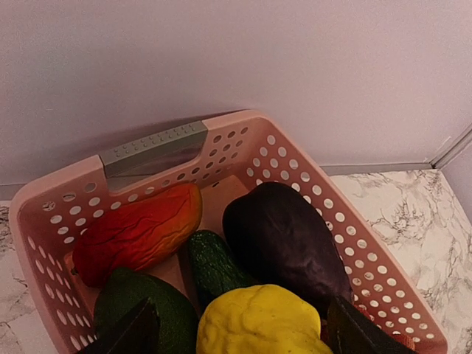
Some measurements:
> When adding a border on one side to centre the basket at pixel (369, 243), which side is left without a border, right or left?
Left
> Which is horizontally closer to the image's left edge, the yellow lumpy fruit at pixel (258, 321) or the orange-red fruit at pixel (140, 232)?
The orange-red fruit
> A cursor meant for the eggplant at pixel (284, 236) was placed on the orange-red fruit at pixel (140, 232) by mistake. Which direction, as seen in this photo, corrects it: right or left?
Right
